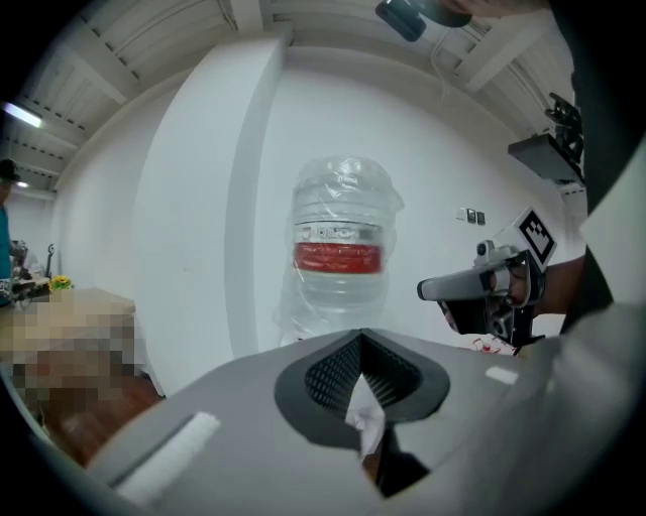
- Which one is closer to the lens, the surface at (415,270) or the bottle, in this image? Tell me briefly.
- Looks like the bottle.
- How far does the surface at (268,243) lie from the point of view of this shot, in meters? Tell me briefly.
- 0.733 m.
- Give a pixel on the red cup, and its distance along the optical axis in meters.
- The camera can't see the red cup from here.
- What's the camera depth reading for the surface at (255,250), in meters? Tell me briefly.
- Estimated at 0.726 m.
